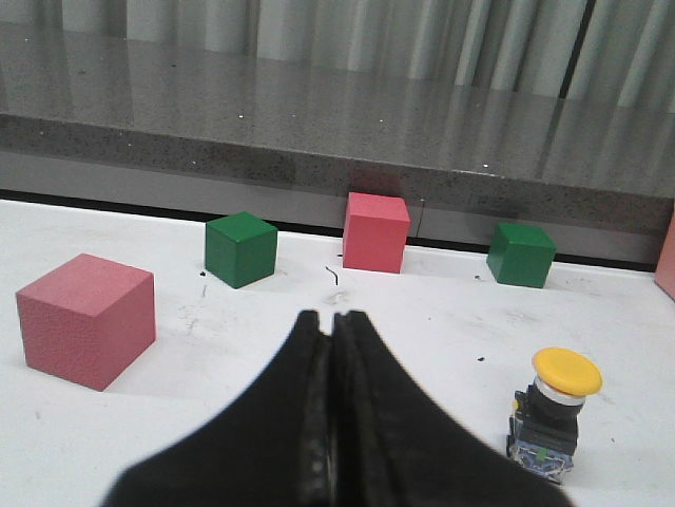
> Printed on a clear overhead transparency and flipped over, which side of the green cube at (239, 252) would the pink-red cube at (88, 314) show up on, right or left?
right
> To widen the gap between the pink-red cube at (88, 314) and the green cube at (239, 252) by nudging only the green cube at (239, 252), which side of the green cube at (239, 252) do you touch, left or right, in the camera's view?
left
